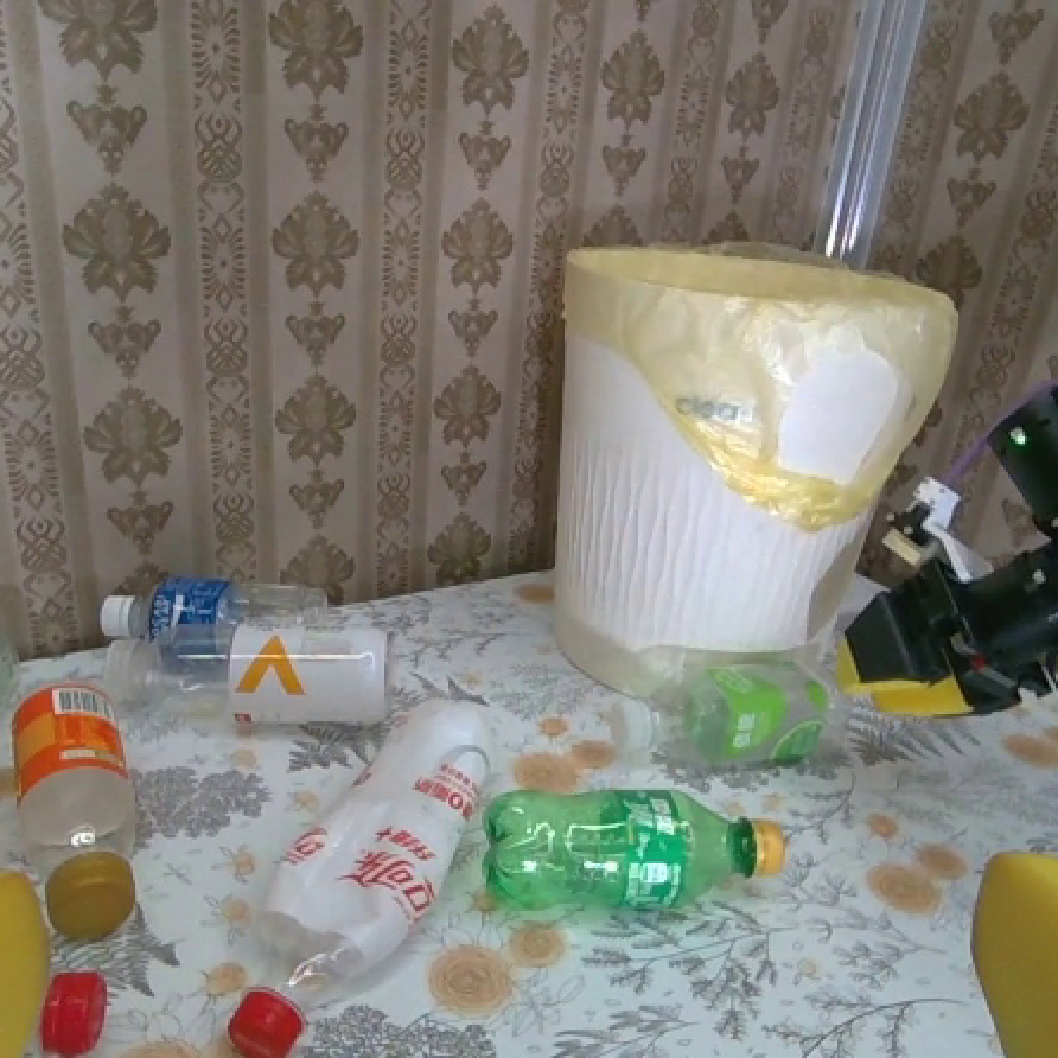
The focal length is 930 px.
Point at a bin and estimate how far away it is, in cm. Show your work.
Position in the image: (667, 525)
Opposite edges: (561, 464), (886, 477)
Apparent size = √((886 - 561)² + (477 - 464)²) = 325 px
True size ≈ 22.4 cm
Distance from the camera = focal length × true size / apparent size = 930 × 22.4 / 325 = 64.1 cm
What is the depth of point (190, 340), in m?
0.663
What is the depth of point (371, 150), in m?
0.677
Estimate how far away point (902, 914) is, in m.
0.508
